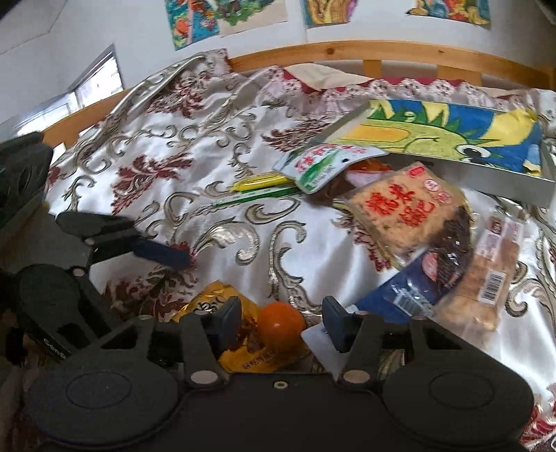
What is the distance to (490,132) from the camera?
1.003 feet

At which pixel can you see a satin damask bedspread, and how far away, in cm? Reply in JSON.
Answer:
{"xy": [195, 167], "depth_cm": 37.6}

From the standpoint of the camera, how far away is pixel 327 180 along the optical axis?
22.8 cm

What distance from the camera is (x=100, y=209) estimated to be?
1.063 feet

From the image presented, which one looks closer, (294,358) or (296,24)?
(294,358)

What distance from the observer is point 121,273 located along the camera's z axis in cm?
22.3

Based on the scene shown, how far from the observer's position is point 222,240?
242mm

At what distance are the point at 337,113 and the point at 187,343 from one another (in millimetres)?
598

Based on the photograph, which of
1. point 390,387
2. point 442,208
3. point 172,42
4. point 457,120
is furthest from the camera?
point 172,42

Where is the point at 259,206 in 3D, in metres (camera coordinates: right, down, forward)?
(-0.022, -0.034, 0.262)

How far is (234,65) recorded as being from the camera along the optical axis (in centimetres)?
65.9

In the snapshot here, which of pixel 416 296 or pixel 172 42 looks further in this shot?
pixel 172 42

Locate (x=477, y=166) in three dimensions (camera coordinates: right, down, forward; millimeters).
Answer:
(206, -77, 208)

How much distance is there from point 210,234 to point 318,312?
0.435 ft

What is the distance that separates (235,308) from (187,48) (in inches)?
40.74

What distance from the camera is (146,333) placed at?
0.076 meters

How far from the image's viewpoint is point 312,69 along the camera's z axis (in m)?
0.558

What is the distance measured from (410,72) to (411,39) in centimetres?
11.0
